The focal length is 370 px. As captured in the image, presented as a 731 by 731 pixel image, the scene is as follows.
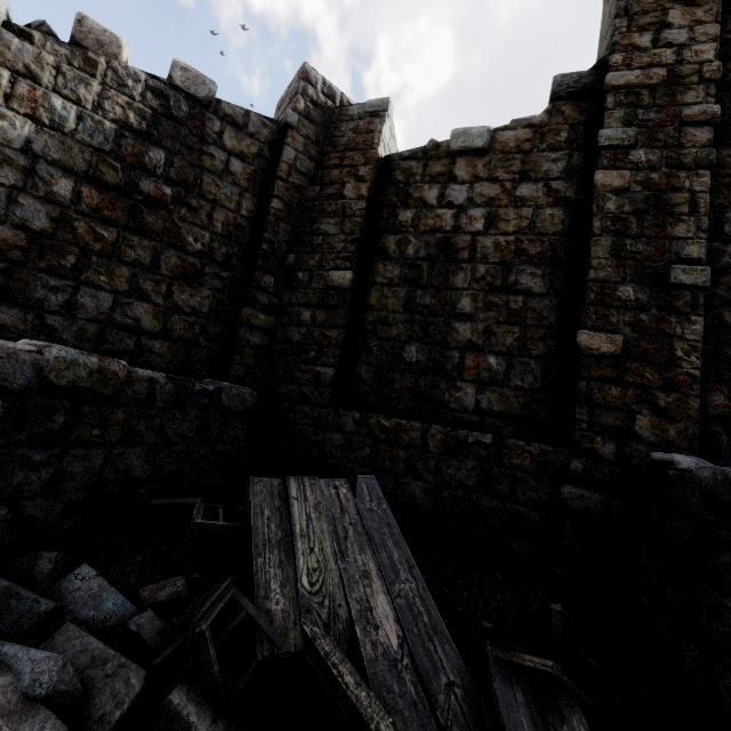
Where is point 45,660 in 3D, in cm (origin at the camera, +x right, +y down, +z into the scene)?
(-162, 149, 185)

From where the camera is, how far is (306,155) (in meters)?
6.72

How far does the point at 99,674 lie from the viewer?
2.12m

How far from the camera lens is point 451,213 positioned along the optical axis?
6.08 metres

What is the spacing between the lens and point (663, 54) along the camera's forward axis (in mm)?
5242

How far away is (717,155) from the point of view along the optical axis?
5.05 m

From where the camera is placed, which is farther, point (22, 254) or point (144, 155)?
point (144, 155)

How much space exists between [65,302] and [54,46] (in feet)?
11.1

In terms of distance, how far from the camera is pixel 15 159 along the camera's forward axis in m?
4.67

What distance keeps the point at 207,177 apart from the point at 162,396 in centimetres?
392

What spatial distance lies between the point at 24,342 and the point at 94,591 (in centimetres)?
214

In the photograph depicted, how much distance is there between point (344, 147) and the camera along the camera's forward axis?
6707 millimetres

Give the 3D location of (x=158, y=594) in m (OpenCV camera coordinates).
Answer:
(-1.65, 1.82, 2.91)

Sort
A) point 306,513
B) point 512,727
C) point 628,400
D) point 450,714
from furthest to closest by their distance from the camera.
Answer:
point 628,400 > point 306,513 > point 450,714 > point 512,727

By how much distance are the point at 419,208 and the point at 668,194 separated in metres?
3.42

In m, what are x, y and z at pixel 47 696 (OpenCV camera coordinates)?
(-1.54, 1.60, 1.77)

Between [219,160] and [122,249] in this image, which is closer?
[122,249]

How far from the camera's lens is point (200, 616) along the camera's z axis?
2.23 meters

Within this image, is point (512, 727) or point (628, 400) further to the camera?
point (628, 400)

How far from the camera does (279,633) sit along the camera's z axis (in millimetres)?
2639

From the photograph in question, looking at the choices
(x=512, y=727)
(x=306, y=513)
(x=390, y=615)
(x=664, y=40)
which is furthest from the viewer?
(x=664, y=40)

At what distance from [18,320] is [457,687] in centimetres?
623

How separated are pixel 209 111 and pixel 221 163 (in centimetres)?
82
